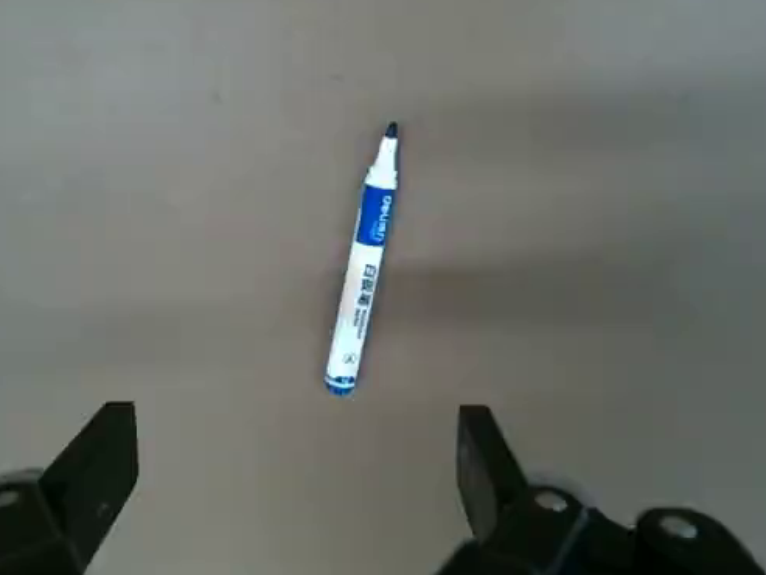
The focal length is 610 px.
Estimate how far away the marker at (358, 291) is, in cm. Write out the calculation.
Actual size ≈ 13.7 cm
Edges: (338, 394), (393, 123)
Size in the image = √((393 - 338)² + (394 - 123)²) = 277 px
Depth = focal length · actual size / size in the image = 610 · 13.7 / 277 = 30.2 cm
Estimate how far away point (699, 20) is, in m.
0.265
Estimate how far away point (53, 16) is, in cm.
28.2
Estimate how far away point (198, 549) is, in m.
0.337
